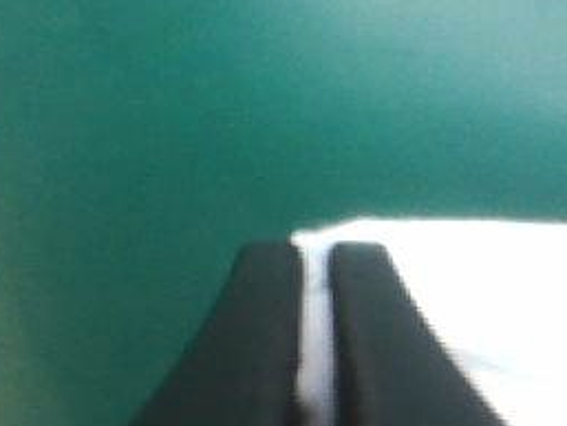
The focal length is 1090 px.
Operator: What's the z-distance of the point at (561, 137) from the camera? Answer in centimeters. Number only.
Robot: 19.2
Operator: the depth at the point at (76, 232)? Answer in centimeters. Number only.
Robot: 19.3
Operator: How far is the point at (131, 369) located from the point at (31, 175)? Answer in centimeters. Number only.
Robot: 4.0
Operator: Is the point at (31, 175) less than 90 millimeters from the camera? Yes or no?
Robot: no
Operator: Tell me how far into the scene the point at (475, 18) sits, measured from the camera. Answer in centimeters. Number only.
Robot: 18.4
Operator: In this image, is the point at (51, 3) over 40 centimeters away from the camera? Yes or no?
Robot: no
